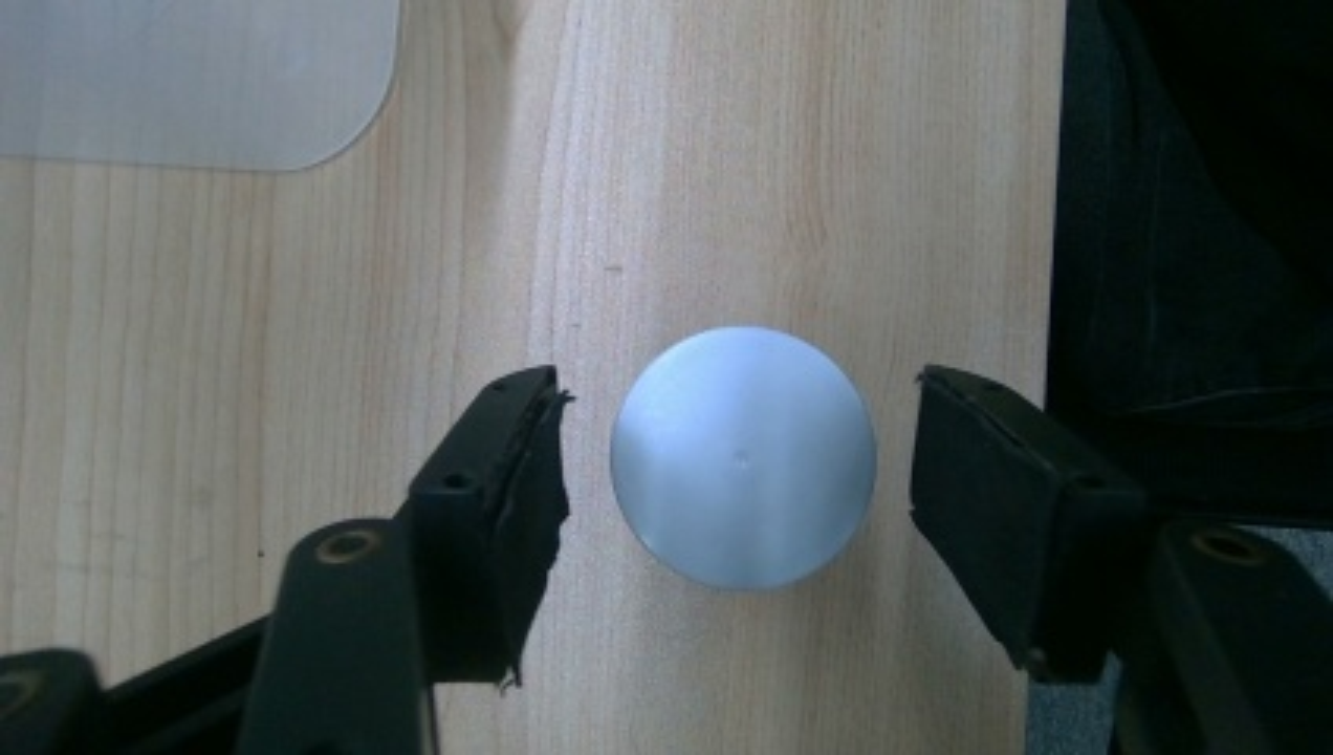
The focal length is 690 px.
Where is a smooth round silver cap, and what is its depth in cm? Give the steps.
Location: (743, 435)
Opposite edges: (611, 457), (875, 457)
Apparent size = 875 - 611 = 264 px
Actual size ≈ 4.0 cm
Distance = focal length · actual size / apparent size = 690 · 4.0 / 264 = 10.5 cm
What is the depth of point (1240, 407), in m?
0.272
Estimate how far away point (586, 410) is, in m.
0.160
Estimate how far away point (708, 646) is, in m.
0.157
